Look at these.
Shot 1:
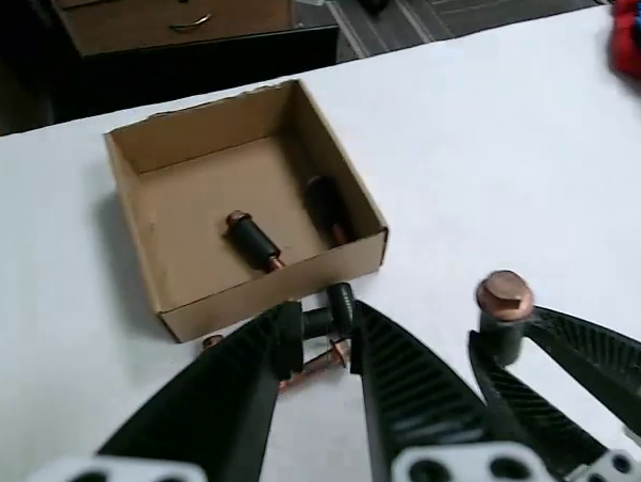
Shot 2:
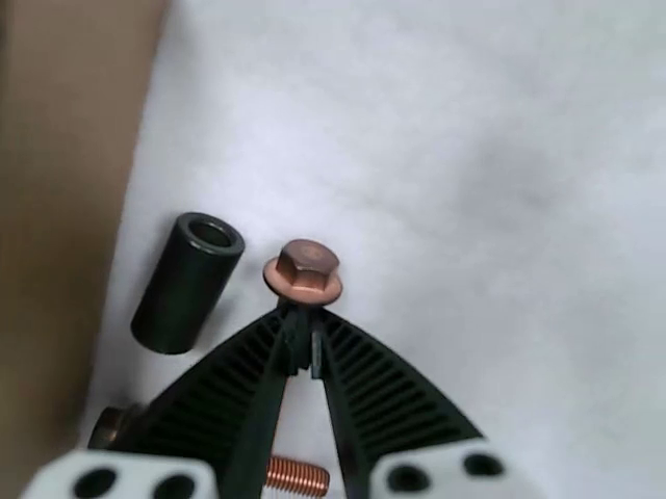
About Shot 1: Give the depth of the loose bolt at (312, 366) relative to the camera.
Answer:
29.3cm.
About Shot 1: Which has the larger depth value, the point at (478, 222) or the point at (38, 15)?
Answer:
The point at (38, 15) is the farther one.
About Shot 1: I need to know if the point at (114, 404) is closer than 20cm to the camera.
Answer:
no
